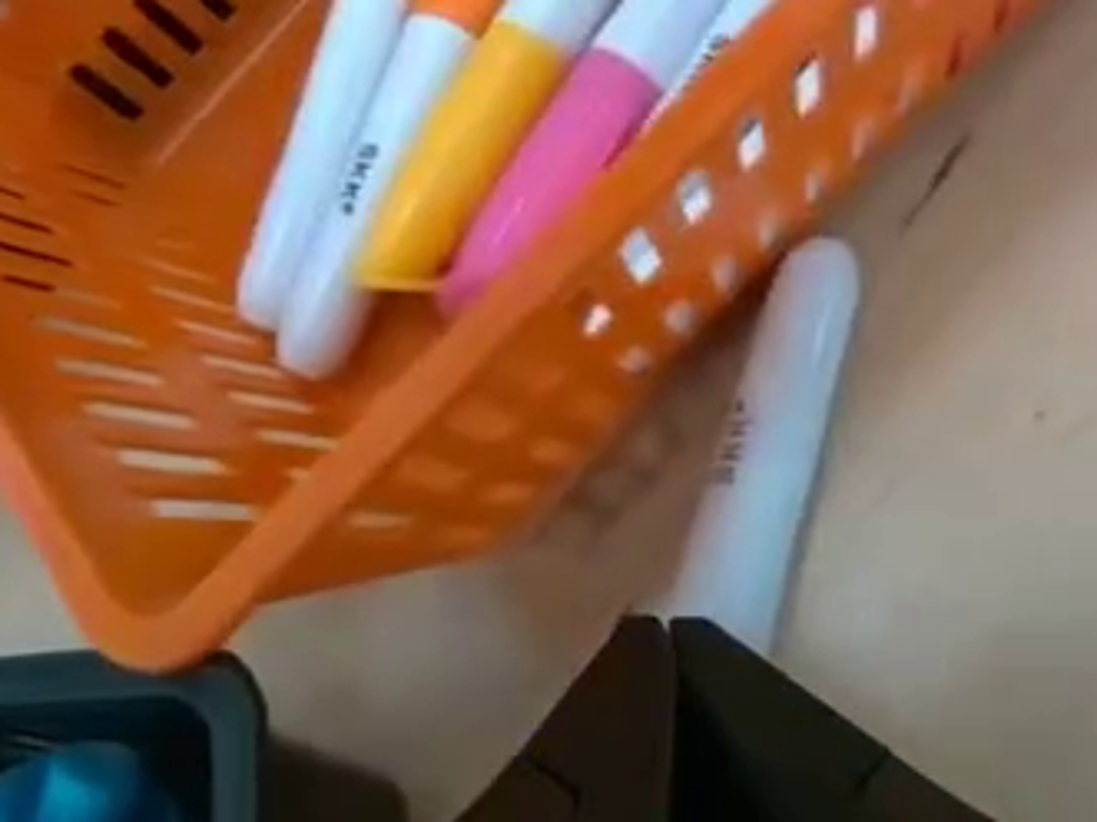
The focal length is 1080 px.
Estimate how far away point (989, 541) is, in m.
0.12
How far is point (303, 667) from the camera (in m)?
0.15
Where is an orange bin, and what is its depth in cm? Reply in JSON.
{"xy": [28, 48], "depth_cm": 14.9}
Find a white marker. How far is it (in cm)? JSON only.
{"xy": [727, 591], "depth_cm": 11.9}
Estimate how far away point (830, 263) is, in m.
0.13
